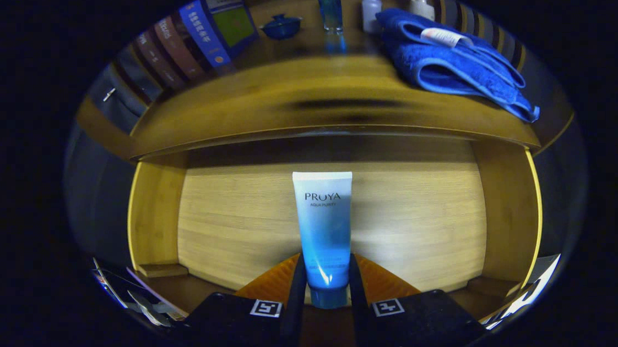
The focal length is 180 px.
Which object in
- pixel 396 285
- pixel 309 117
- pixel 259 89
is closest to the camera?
pixel 396 285

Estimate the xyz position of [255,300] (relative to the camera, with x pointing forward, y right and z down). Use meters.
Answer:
(0.063, -0.029, 0.070)

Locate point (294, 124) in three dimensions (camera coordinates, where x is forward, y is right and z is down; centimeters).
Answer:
(14.3, -1.2, -4.6)

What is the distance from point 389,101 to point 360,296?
0.560ft

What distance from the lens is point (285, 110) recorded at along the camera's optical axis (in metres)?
0.155

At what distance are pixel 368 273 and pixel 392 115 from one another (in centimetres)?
13.7

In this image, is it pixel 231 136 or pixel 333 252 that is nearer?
pixel 333 252

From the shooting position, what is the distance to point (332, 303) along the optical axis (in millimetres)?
104

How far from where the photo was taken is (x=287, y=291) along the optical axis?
80 mm

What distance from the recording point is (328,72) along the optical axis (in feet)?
0.578

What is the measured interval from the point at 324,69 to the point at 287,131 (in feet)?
0.377

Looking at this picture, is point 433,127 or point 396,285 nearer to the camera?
point 396,285

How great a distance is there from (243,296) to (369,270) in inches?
3.22

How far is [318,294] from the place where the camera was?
0.107 m

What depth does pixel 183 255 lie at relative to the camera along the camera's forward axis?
207mm

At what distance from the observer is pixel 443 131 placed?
11.2 centimetres

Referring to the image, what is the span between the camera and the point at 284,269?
109 millimetres

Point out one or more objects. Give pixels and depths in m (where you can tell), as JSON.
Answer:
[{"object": "small blue lidded pot", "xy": [281, 26]}, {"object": "folded blue towel", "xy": [456, 67]}, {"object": "white-to-blue cosmetic tube", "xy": [324, 226], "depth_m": 0.108}, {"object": "white bottle", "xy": [371, 9]}, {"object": "blue bottle", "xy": [330, 7]}, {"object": "pump dispenser", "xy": [420, 2]}]
